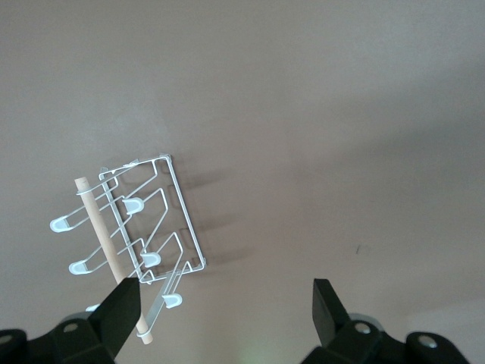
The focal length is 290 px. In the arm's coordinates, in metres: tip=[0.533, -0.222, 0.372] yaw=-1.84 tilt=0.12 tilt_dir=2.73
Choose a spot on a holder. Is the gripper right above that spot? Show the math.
Holder: at (106, 242)
Spot straight below the gripper: (242, 176)
Offset right in the image ~ -0.172 m
Offset up in the image ~ -0.053 m
Image right, in the arm's axes = (cos(yaw), sin(yaw)) = (cos(-1.84), sin(-1.84)) = (-0.266, -0.964)
Image up, in the arm's axes = (-sin(yaw), cos(yaw)) = (0.964, -0.266)
Move = offset right * image right + offset up * image up = -0.172 * (-0.266, -0.964) + (-0.053) * (0.964, -0.266) = (-0.005, 0.180) m
Target = tip + move = (0.533, -0.222) + (-0.005, 0.180) = (0.528, -0.042) m
Length of the move = sqrt((-0.005)**2 + 0.180**2) = 0.180 m
Lined up (within 0.02 m)? 0.180 >= 0.02, so no
